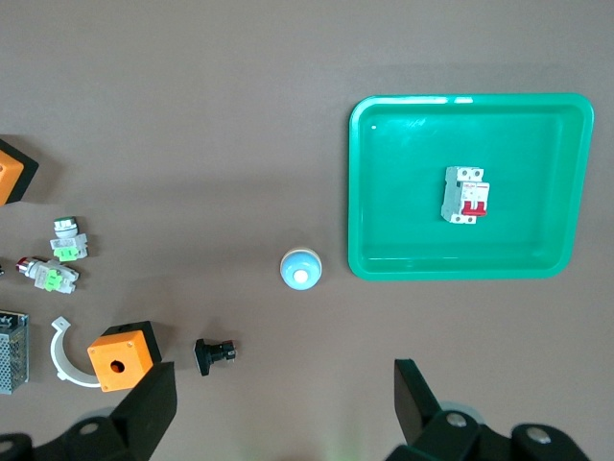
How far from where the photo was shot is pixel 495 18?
50.0cm

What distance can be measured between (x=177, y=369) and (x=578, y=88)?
2.489 feet

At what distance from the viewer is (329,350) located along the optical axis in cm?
62.4

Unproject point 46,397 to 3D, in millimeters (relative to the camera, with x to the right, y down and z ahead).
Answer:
(-464, 291, 649)

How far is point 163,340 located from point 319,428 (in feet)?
1.043

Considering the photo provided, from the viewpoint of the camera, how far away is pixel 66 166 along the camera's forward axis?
21.66 inches

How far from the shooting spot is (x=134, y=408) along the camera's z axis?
115 millimetres

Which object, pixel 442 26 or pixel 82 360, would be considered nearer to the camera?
pixel 442 26

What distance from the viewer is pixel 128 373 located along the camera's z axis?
563 mm

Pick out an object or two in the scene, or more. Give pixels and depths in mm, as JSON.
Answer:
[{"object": "green tray", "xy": [413, 230], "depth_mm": 573}]

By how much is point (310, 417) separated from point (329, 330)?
17.4cm

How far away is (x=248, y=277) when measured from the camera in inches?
23.33

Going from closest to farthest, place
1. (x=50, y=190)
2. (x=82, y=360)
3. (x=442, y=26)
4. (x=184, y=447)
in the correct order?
1. (x=442, y=26)
2. (x=50, y=190)
3. (x=82, y=360)
4. (x=184, y=447)

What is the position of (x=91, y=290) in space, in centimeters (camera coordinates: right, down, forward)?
(-35.4, 9.5, 59.9)

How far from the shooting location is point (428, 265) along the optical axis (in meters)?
0.572

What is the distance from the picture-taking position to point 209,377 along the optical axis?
2.096ft

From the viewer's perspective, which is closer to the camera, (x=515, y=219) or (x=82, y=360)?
(x=515, y=219)

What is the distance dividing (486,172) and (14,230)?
28.75 inches
